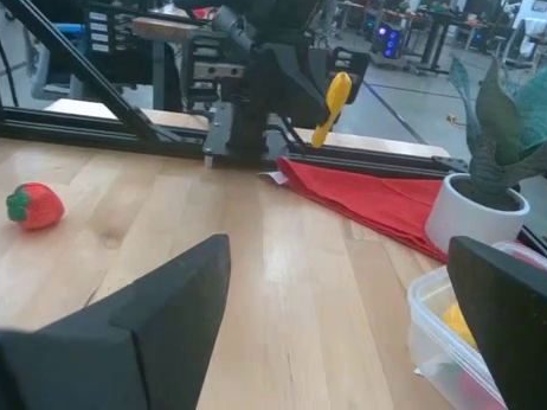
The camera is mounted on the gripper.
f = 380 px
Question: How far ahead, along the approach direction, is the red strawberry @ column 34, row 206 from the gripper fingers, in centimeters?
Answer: 23.8 centimeters

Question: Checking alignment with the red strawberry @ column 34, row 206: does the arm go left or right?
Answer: left

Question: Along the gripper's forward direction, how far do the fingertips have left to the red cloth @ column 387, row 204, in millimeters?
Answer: 398 millimeters

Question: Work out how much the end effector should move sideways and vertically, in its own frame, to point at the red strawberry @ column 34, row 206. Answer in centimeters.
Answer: left: 26.0 centimeters; down: 8.5 centimeters

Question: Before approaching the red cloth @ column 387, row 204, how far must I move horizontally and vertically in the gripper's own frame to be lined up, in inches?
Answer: right: 4.6 inches; down: 5.8 inches

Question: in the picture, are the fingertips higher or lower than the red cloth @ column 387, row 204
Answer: lower

